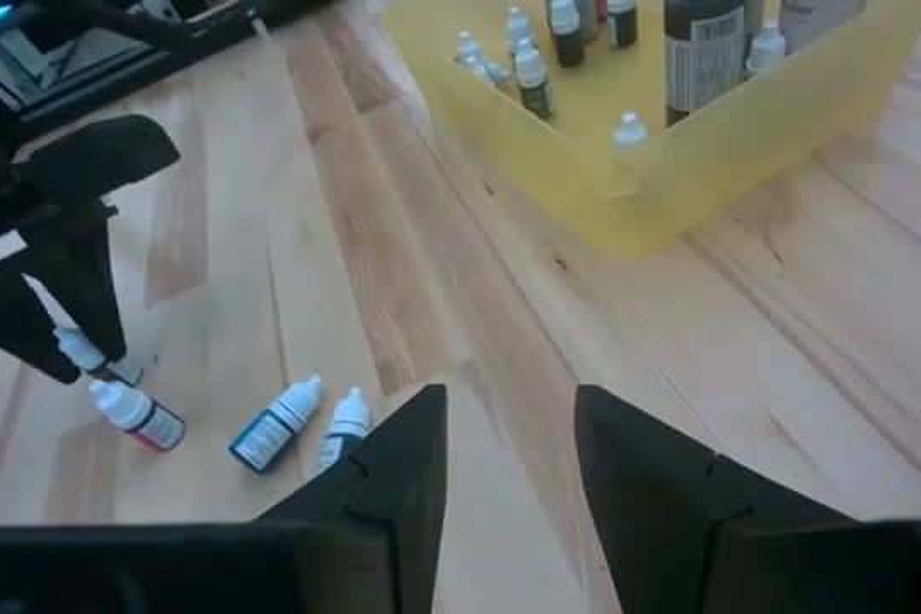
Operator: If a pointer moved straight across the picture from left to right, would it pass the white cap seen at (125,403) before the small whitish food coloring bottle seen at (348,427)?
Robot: yes
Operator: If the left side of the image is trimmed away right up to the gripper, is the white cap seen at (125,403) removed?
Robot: yes
